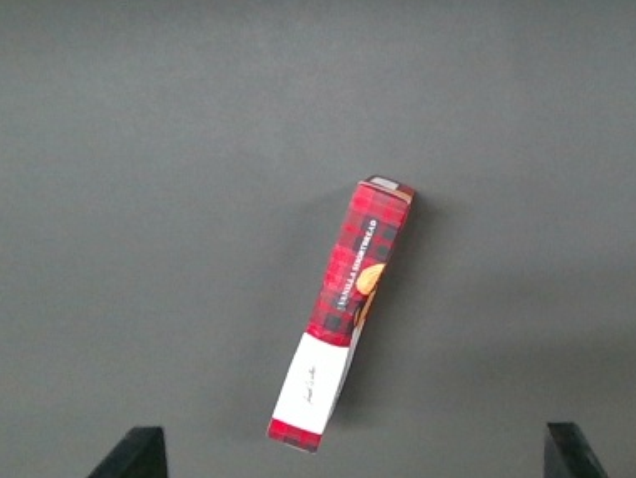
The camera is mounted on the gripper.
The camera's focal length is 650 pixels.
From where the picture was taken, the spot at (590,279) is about 54.5 cm away.
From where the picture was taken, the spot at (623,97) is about 51.9 cm away.
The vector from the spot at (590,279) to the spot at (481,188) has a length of 12.6 cm.
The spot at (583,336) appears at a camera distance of 55.4 cm.
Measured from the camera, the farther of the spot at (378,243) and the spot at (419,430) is the spot at (419,430).
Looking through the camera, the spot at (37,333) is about 63.3 cm away.
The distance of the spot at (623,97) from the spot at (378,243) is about 24.8 cm.
